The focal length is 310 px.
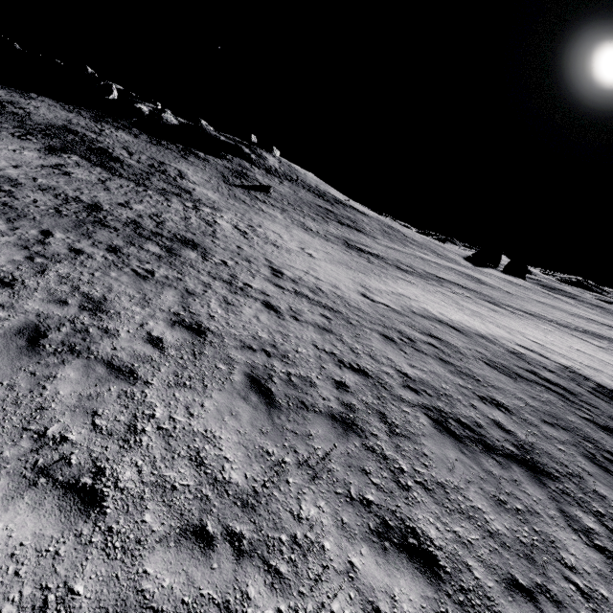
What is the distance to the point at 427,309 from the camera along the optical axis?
16.5 meters

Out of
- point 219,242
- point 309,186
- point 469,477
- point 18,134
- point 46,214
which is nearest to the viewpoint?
point 469,477

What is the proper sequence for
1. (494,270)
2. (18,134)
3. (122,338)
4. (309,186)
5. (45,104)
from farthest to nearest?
(494,270)
(309,186)
(45,104)
(18,134)
(122,338)

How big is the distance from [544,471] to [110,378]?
8554 mm

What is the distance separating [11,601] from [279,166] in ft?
243

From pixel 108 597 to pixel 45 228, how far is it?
39.5 ft

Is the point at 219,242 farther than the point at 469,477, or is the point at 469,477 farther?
the point at 219,242

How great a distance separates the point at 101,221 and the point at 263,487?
1394cm

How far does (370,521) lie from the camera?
4.16m

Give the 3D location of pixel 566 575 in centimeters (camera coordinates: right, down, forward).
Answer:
(369, 381, 435)

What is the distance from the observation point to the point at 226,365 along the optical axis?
6324 millimetres

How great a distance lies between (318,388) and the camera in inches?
258

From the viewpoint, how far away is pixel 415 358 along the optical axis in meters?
9.60

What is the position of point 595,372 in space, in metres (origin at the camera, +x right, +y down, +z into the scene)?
(13.77, 3.13, 14.62)

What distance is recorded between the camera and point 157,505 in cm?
349

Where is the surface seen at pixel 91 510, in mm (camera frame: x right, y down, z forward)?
(-2264, 2153, 3227)

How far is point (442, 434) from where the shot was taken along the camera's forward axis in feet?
21.1

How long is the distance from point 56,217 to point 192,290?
754 centimetres

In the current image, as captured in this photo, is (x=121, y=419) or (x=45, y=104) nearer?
(x=121, y=419)

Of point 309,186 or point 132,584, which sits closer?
point 132,584

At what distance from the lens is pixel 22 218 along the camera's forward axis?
10852 mm

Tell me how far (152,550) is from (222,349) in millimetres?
4029

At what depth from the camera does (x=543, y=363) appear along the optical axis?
525 inches
